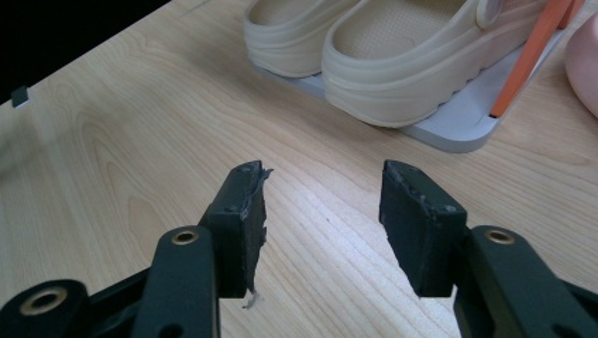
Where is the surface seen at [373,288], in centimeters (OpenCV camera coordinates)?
(4.1, 6.6, 17.0)

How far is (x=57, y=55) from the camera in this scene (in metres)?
0.455

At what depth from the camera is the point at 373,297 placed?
16.7 centimetres

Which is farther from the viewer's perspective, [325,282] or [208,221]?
[325,282]

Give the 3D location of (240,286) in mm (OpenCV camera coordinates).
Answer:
(-14, 29, 76)

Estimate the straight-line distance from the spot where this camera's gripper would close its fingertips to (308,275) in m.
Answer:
0.091

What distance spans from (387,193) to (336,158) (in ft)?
0.432

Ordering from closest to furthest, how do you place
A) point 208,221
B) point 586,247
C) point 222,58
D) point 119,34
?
1. point 208,221
2. point 586,247
3. point 222,58
4. point 119,34

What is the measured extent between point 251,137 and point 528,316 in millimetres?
233

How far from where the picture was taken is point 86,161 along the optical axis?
0.979ft

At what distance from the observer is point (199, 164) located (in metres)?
0.259

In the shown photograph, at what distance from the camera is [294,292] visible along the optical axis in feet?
0.587

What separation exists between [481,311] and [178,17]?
1.644 feet

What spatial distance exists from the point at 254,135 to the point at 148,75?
7.70 inches

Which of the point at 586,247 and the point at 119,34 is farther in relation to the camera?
the point at 119,34

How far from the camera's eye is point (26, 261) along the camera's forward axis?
0.796 feet

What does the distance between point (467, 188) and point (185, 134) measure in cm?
23.5

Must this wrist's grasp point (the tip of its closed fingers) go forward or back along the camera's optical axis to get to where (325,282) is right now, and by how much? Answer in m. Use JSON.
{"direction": "forward", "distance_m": 0.065}

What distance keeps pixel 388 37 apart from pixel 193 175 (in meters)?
0.186

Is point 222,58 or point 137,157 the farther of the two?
point 222,58

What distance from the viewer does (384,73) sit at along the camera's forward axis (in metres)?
0.182

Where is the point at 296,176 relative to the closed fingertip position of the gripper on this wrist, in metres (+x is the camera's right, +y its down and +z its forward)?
(-0.010, -0.001, 0.114)

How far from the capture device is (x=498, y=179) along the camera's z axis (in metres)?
0.189

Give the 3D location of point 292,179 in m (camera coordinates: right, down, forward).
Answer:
(-0.004, 0.008, 0.226)

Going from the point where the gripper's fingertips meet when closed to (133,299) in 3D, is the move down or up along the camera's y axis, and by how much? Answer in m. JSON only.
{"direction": "down", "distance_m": 0.021}

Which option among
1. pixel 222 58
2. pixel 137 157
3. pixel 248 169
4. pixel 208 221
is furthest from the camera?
pixel 222 58

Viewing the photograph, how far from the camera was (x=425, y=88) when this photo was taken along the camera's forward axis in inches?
7.51
